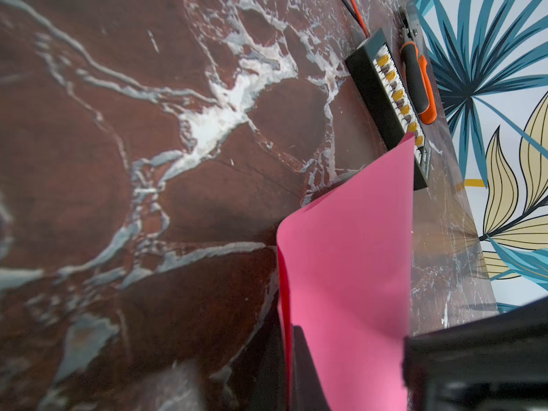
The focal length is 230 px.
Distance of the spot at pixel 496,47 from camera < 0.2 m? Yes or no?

No

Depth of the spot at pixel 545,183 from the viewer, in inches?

16.6 in from the camera.

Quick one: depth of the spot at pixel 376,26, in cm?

About 27.4 cm.

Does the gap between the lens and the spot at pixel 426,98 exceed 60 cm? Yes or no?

No

